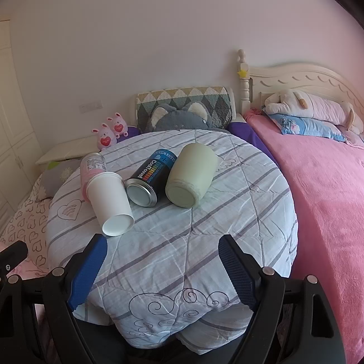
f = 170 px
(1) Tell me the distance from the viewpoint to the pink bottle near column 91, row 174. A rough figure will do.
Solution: approximately 29 cm
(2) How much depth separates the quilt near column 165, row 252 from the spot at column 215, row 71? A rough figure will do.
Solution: approximately 88 cm
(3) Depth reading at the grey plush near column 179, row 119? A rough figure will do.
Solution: approximately 101 cm
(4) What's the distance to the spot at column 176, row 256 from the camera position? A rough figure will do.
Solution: approximately 22 cm
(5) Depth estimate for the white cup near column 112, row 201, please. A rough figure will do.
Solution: approximately 24 cm
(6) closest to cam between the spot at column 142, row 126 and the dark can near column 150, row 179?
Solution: the dark can near column 150, row 179
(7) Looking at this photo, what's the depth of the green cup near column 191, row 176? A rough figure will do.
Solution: approximately 27 cm
